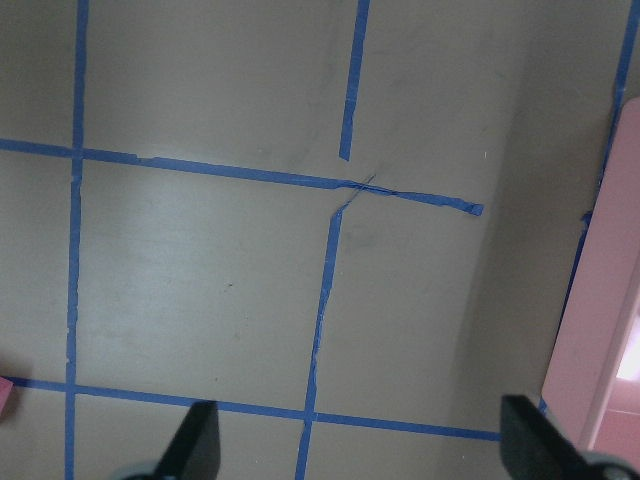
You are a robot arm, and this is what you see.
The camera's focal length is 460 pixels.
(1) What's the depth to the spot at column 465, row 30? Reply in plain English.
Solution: The z-distance from the camera to the spot at column 465, row 30 is 15.9 inches.
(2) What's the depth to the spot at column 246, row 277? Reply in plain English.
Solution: The z-distance from the camera to the spot at column 246, row 277 is 17.5 inches.
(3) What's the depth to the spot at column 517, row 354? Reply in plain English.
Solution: The z-distance from the camera to the spot at column 517, row 354 is 18.0 inches.
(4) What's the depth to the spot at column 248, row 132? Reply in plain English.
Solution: The z-distance from the camera to the spot at column 248, row 132 is 16.5 inches.
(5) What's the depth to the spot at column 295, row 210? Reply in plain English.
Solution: The z-distance from the camera to the spot at column 295, row 210 is 17.0 inches.
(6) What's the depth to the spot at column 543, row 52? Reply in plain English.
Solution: The z-distance from the camera to the spot at column 543, row 52 is 16.0 inches.
